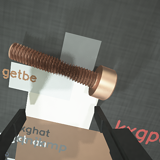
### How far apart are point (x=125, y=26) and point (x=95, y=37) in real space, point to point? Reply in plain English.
I'd say 1.5 in.

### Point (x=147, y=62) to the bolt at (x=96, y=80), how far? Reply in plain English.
That's roughly 3.1 in.

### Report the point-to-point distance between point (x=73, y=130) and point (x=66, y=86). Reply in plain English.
Around 2.8 in, point to point.

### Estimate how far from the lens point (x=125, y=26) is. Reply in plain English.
Point (x=125, y=26) sits about 5.5 in away.

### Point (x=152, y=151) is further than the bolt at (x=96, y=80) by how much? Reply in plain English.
2.6 in, approximately.

